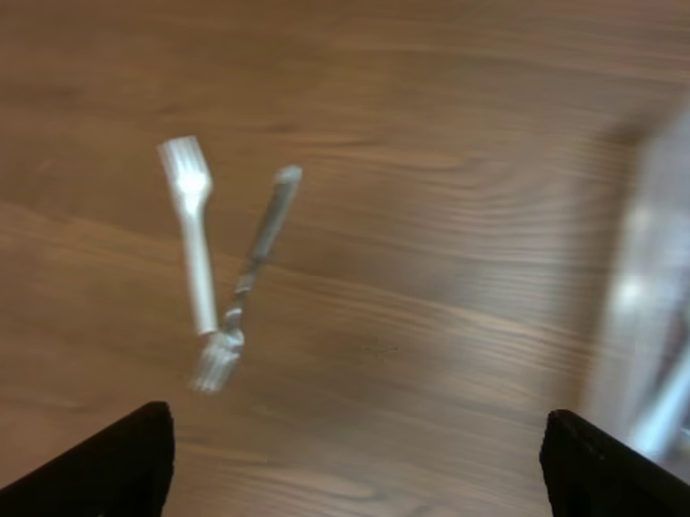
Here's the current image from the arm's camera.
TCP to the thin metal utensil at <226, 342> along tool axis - 26.1 centimetres
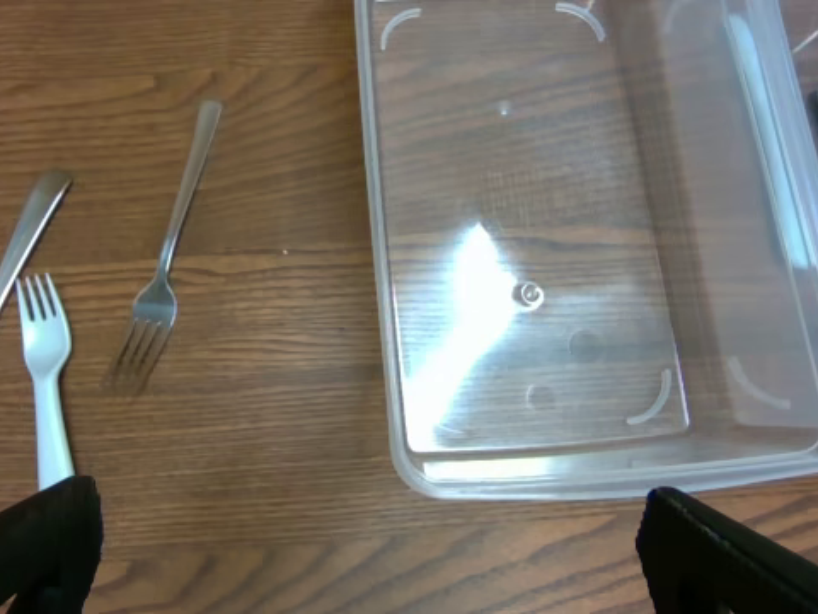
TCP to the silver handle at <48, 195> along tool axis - 24.6 centimetres
